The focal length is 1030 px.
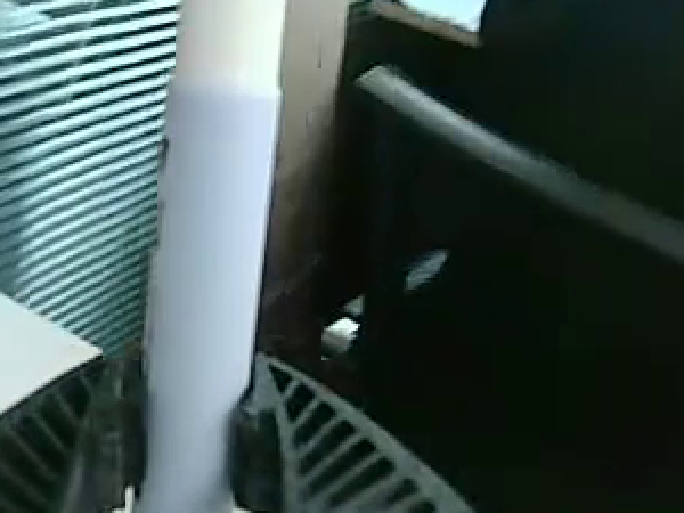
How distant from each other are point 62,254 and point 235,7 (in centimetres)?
120.6

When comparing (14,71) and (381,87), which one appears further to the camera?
(14,71)

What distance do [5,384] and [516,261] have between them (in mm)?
321

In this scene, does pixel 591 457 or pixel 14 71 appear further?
pixel 14 71

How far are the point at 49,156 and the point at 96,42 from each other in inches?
5.82

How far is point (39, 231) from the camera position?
1.220 m

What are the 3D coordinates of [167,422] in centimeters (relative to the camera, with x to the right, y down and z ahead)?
(-2.2, 2.1, 13.2)

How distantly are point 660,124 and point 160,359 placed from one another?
2.409 feet

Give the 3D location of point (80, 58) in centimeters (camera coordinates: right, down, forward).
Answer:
(-30.6, -23.3, 117.6)

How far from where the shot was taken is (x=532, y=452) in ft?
2.384

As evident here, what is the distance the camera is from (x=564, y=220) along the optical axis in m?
0.636

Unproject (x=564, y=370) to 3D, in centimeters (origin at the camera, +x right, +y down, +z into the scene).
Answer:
(14.1, 7.3, 68.4)

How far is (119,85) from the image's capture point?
126.4 cm

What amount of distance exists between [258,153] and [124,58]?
3.864 ft

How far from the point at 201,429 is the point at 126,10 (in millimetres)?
1160

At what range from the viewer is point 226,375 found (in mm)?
132

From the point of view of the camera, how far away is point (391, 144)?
2.241ft

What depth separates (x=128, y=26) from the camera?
123.6cm

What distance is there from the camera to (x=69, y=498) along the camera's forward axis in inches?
4.03

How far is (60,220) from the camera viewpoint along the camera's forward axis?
1.245m
